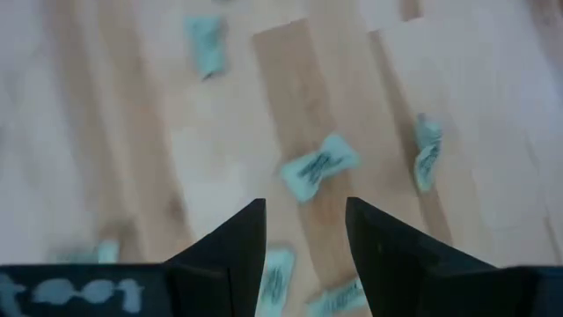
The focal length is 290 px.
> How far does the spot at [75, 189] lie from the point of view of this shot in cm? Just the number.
23.2
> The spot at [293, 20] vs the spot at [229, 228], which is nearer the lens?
spot at [229, 228]
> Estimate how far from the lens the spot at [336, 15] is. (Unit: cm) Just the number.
22.2
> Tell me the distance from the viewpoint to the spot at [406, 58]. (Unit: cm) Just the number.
21.7
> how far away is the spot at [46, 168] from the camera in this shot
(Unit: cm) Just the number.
23.4
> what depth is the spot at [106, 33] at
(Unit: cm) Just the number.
23.3
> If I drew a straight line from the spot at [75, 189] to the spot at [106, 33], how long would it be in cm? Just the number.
13.1
